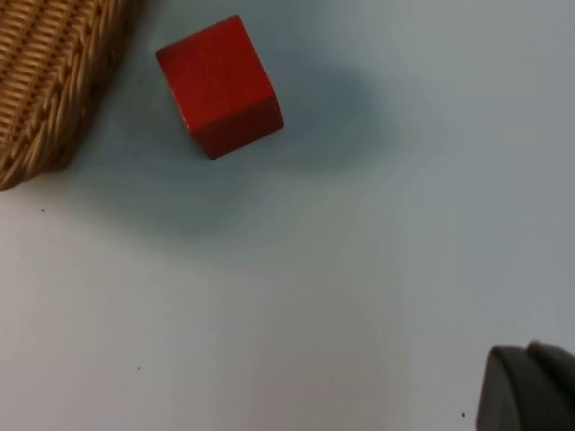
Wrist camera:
need width of the cube
A) 4 inches B) 15 inches C) 2 inches D) 8 inches
Answer: C
Give me the depth of the cube.
A) 77 inches B) 22 inches C) 41 inches D) 12 inches
Answer: D
